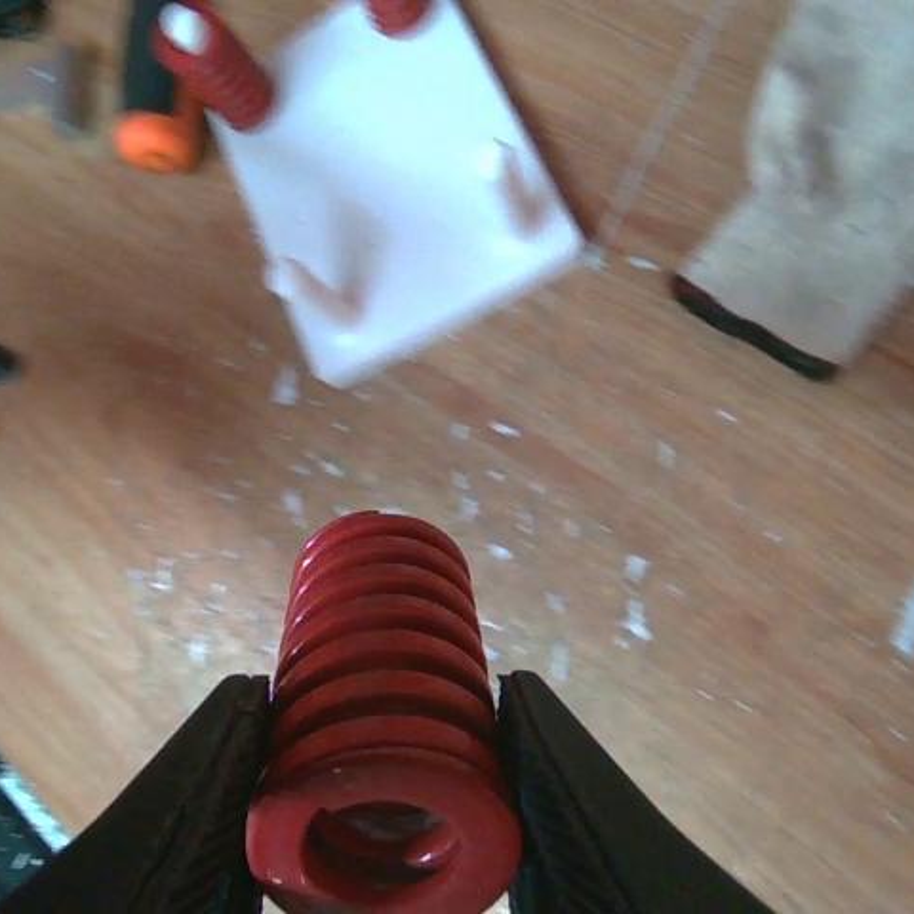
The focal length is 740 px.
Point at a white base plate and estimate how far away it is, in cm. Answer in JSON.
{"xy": [391, 181], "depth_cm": 31.5}
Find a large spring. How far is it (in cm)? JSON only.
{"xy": [383, 657], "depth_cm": 8.8}
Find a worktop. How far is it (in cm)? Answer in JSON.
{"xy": [730, 572], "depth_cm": 26.8}
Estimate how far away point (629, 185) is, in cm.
29.8
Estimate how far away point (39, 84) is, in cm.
39.6
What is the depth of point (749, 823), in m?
0.256
